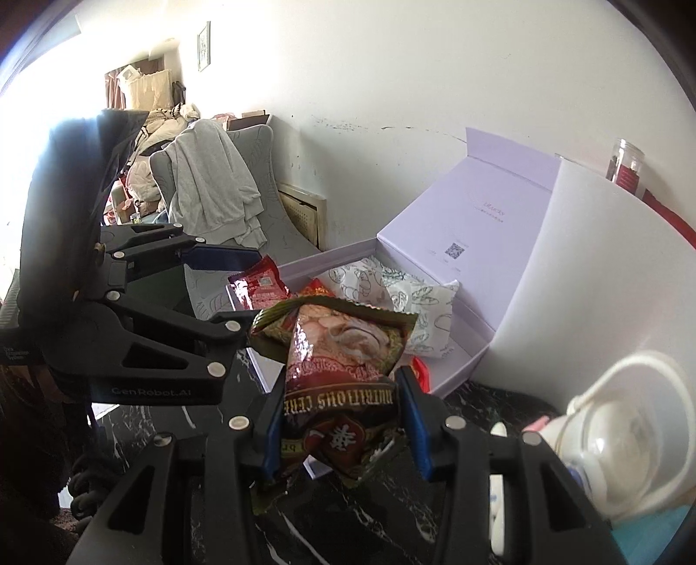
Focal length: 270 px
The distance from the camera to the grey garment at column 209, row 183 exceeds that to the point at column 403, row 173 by eleven centimetres.
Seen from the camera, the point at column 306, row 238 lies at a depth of one hundred one centimetres.
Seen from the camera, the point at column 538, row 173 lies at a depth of twenty-seven centimetres.
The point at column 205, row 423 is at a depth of twenty-three centimetres.
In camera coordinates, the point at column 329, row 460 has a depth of nine centimetres.
